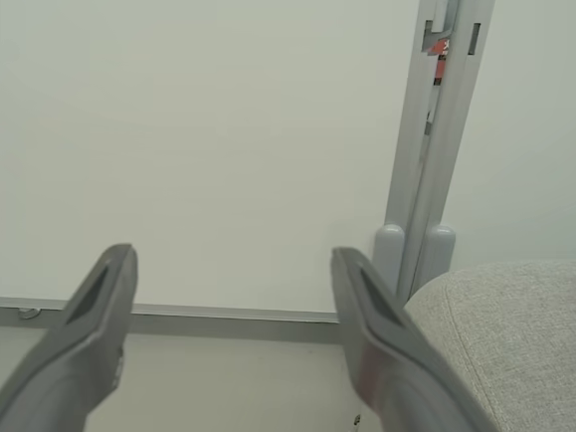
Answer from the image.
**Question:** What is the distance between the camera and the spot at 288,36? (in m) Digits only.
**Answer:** 0.583

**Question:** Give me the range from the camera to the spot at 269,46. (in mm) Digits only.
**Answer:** 586

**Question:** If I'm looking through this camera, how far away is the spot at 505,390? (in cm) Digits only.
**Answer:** 31.5

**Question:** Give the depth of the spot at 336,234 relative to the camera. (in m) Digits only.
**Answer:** 0.707

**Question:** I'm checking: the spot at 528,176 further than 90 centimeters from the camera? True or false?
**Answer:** false

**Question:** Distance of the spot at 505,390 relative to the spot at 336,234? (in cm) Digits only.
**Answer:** 40.5

